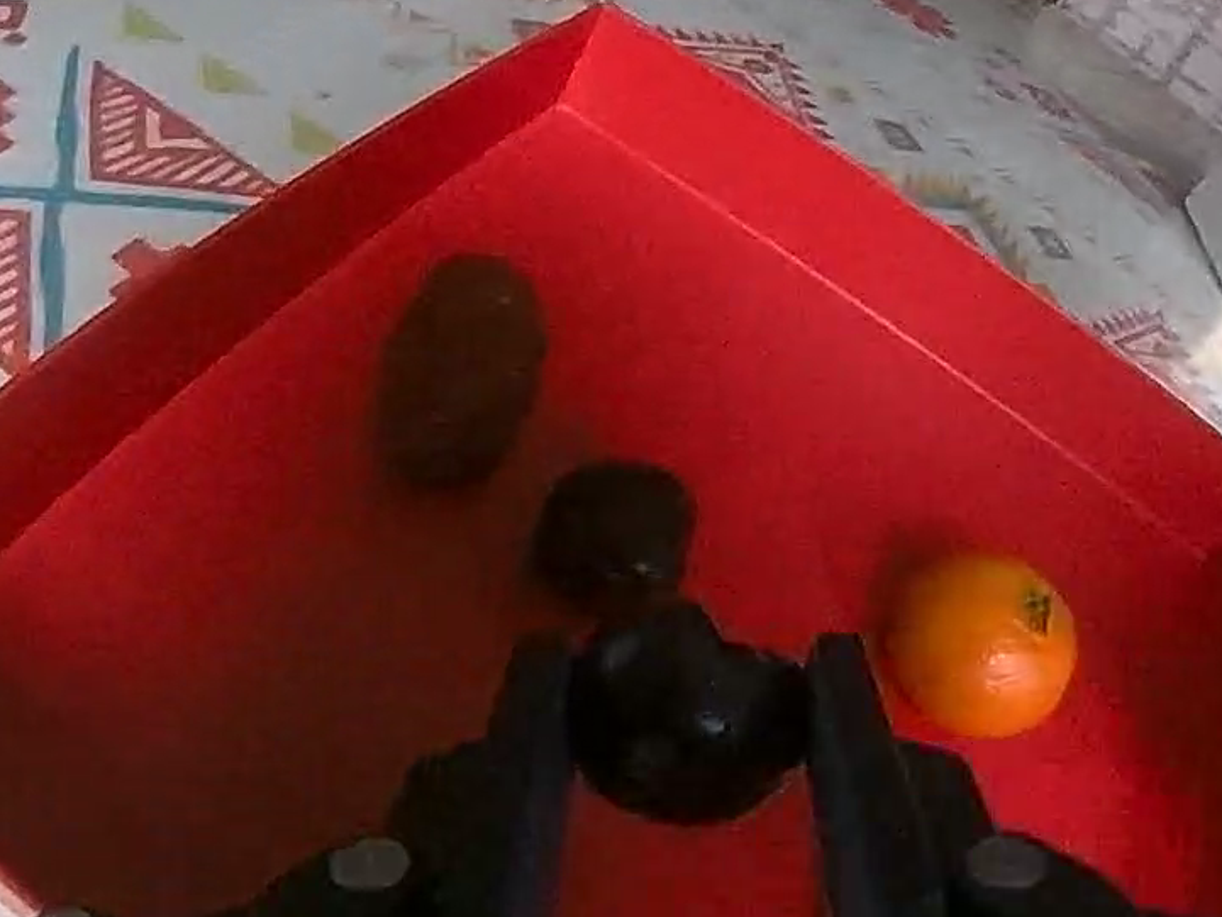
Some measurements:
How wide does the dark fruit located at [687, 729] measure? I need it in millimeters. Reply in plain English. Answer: The dark fruit located at [687, 729] measures 27 millimeters across.
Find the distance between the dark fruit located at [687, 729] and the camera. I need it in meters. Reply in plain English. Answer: The dark fruit located at [687, 729] is at a depth of 0.107 meters.
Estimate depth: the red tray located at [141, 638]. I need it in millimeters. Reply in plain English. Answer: The red tray located at [141, 638] sits 133 millimeters from the camera.
